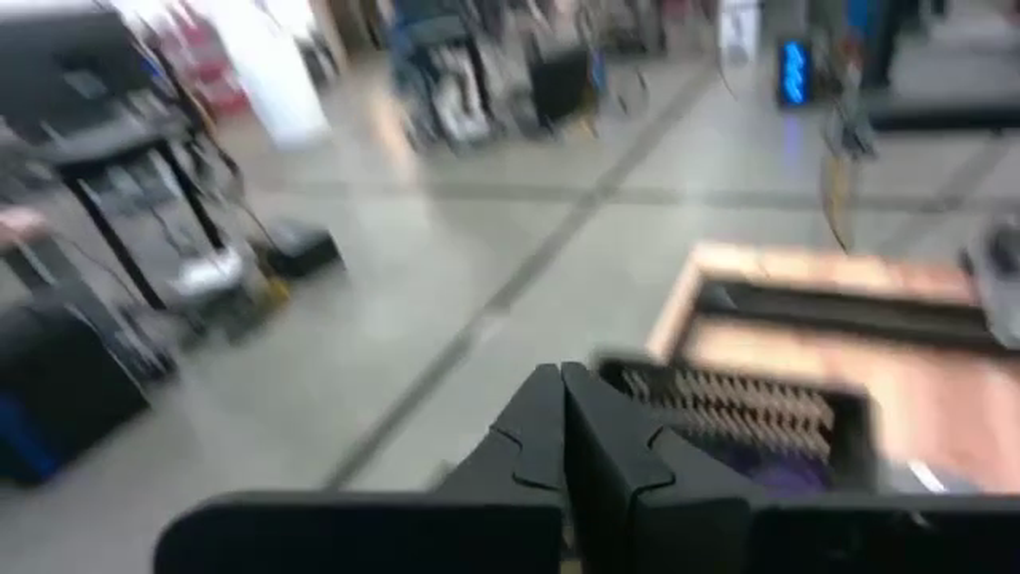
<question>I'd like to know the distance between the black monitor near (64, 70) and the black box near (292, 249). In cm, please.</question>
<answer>approx 119.8 cm</answer>
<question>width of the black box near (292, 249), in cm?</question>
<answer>Looks like 41.9 cm.</answer>
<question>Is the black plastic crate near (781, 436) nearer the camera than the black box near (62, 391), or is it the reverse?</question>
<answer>The black plastic crate is closer.</answer>
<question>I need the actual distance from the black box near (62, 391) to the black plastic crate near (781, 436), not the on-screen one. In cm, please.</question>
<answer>I'd say 245.4 cm.</answer>
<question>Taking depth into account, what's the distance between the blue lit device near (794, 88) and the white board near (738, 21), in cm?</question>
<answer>~166.2 cm</answer>
